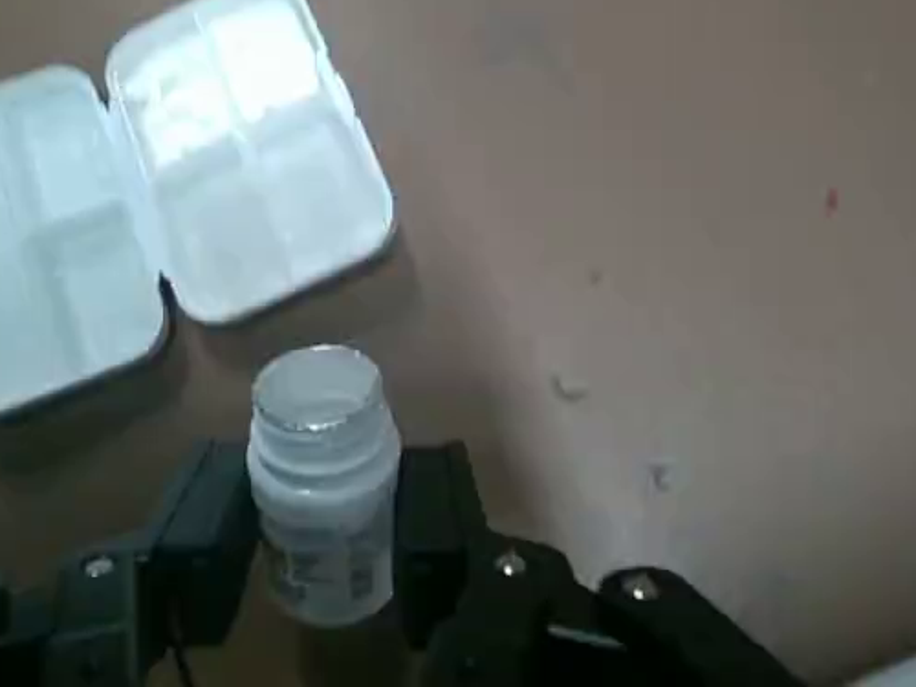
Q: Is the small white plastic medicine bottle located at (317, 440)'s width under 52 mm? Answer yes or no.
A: yes
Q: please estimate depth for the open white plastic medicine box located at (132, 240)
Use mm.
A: approximately 230 mm
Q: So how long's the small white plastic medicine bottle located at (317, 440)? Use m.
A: approximately 0.059 m
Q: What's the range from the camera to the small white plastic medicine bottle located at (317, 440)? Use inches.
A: approximately 4.8 in
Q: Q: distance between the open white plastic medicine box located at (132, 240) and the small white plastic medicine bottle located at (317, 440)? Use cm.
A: approximately 13.4 cm
